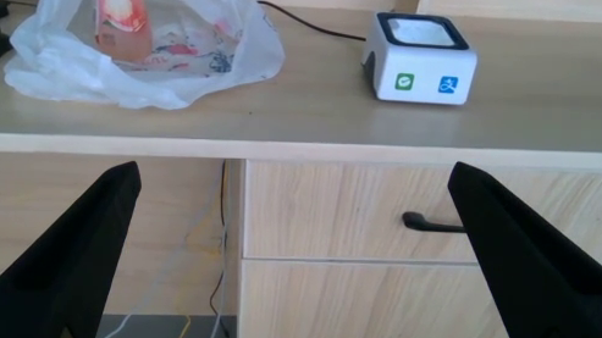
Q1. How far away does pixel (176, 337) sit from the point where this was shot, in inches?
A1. Looks like 46.8 inches.

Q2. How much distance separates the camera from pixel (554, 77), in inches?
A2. Roughly 22.9 inches from the viewpoint.

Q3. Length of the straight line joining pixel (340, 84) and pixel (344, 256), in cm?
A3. ~20.2 centimetres

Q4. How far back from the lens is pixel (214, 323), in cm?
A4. It's about 123.2 centimetres away.

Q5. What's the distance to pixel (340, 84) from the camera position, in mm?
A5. About 489 millimetres from the camera.

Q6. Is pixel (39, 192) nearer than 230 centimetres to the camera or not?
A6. yes

